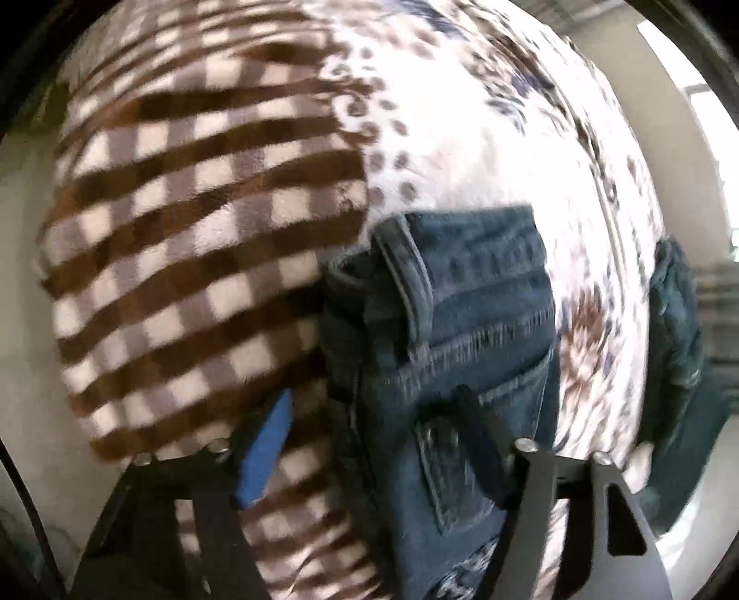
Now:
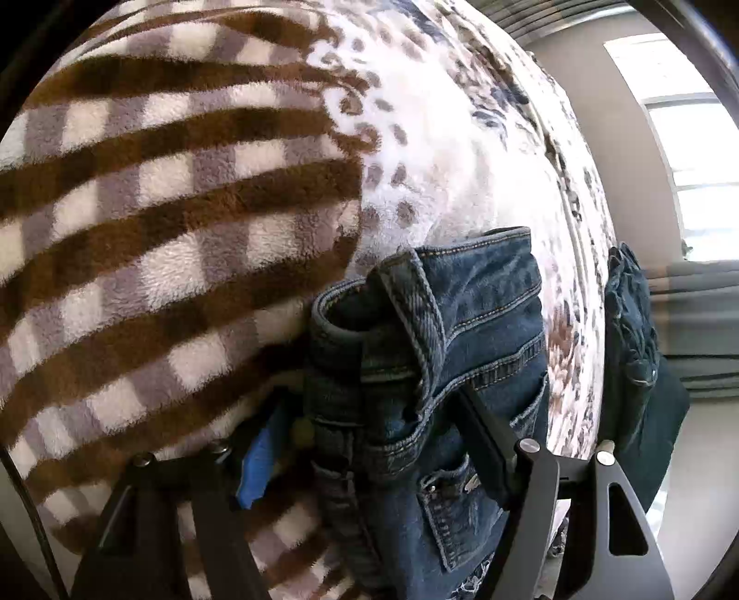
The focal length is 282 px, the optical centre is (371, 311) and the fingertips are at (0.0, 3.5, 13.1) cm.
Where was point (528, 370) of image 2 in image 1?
[533, 338]
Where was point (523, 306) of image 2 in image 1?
[527, 276]
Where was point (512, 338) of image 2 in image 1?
[516, 303]
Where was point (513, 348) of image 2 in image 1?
[517, 313]
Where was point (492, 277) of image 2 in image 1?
[489, 243]
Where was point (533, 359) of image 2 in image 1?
[539, 328]
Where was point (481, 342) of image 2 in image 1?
[484, 304]
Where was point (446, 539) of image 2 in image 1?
[441, 495]
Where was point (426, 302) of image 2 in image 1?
[410, 252]
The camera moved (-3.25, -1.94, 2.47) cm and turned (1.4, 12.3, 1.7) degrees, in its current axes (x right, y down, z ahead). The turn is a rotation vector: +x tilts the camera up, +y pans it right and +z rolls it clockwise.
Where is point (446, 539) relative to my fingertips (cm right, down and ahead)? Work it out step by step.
Same point in image 1: (441, 495)
Lens distortion: too large to triangulate
Estimated depth: about 11.2 cm
Right of the camera: about 4.1 cm
Down from the camera: about 12.4 cm
From the fingertips = (right, down, depth) - fingertips = (4.1, 12.4, 11.2) - (0.0, 3.5, 13.1) = (4.1, 8.9, -1.9) cm
Between the fingers? no
